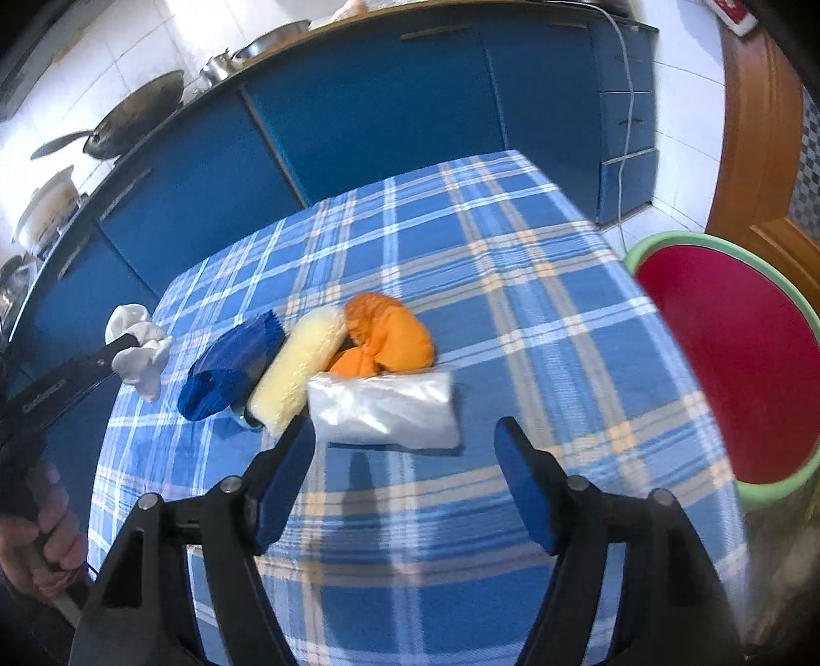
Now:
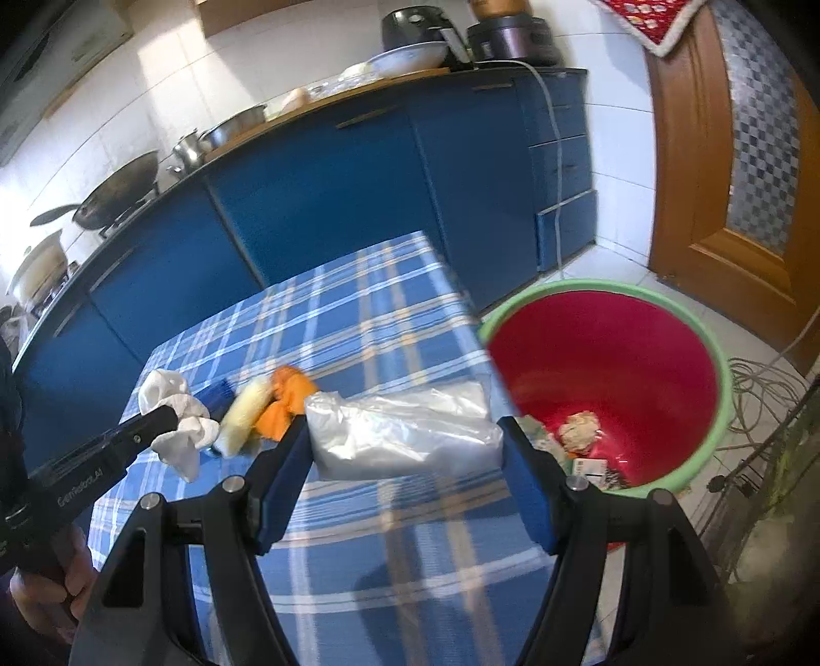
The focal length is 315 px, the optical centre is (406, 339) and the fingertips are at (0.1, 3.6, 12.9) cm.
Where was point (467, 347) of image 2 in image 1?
[627, 289]
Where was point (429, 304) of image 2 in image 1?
[559, 229]
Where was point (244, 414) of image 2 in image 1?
[303, 366]
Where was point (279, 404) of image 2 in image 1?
[361, 352]
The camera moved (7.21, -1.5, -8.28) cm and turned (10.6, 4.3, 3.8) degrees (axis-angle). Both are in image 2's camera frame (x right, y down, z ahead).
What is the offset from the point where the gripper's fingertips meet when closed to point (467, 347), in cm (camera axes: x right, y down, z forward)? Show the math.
Same point in image 1: (627, 289)
Lens distortion: too large to triangulate
Depth ~ 25.4 cm
Right of the camera = (x - centre x) * depth / focal length = (467 - 406) * 25.4 / 315 = 4.9 cm
Down from the camera = (y - centre y) * depth / focal length = (347 - 339) * 25.4 / 315 = 0.6 cm
From the fingertips = (right, down, depth) - fingertips = (4.9, 0.6, 25.4) - (0.1, 3.6, 12.9) = (4.8, -3.0, 12.5) cm
Between the fingers? no
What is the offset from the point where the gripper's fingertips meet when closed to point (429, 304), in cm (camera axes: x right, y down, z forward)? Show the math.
Same point in image 1: (559, 229)
Lens distortion: too large to triangulate
Depth ~ 31.0 cm
Right of the camera = (x - centre x) * depth / focal length = (429 - 406) * 31.0 / 315 = 2.3 cm
Down from the camera = (y - centre y) * depth / focal length = (304 - 339) * 31.0 / 315 = -3.4 cm
From the fingertips = (right, down, depth) - fingertips = (2.3, -3.4, 31.0) - (0.1, 3.6, 12.9) = (2.2, -7.0, 18.1) cm
Between the fingers? no
